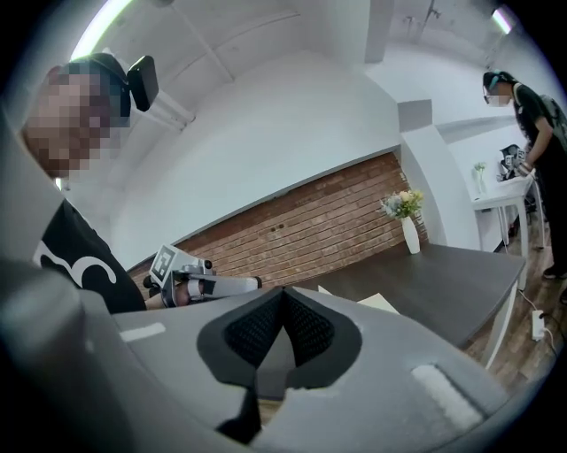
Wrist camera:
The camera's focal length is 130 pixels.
Prompt: Check which of the point at x=354, y=184 and the notebook at x=376, y=303 is farther from the camera. Return JSON.
Response: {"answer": "point at x=354, y=184"}

Prompt: Depth to the point at x=263, y=194, please. [centimeters] Roughly is fine. Return JSON.
Response: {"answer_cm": 91}

Prompt: Figure out the depth difference between the point at x=170, y=143 and the closer point at x=353, y=210
[centimeters] Roughly is fine. Return JSON.
Response: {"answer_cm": 39}

Prompt: What's the z-distance of the point at x=302, y=194 from the camera, in centimeters? Roughly is fine. Return JSON.
Response: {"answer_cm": 98}

Prompt: How far would I have to move to get from the point at x=354, y=184 to the notebook at x=376, y=303 in a straight line, in centimeters? Roughly is fine. Return JSON.
Response: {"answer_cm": 79}

Prompt: From the camera's point of view, how much farther is the point at x=173, y=179 than the point at x=222, y=210, in centimeters? Roughly is fine. Return JSON.
Response: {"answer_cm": 20}

